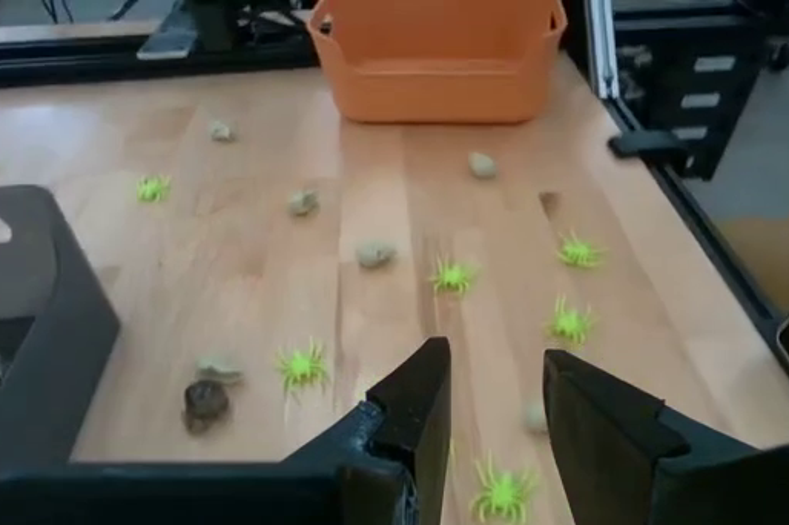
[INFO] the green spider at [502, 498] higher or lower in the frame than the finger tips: lower
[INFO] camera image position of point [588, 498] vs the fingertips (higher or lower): lower
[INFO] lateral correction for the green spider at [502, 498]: right
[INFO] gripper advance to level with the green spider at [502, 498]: 7.0 centimetres
